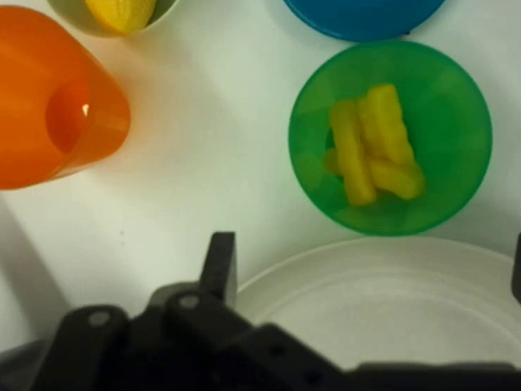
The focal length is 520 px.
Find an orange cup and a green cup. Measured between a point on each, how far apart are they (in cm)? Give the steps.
Orange cup: at (22, 103), depth: about 26.8 cm
Green cup: at (441, 98), depth: about 21.4 cm
Offset across the image: about 20.0 cm
Depth offset = 26.8 - 21.4 = 5.4 cm
Total distance = sqrt(offset across the image^2 + depth offset^2) = sqrt(20.0^2 + 5.4^2) = 20.7 cm
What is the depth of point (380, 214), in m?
0.221
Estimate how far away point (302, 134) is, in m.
0.208
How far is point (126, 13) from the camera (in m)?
0.228
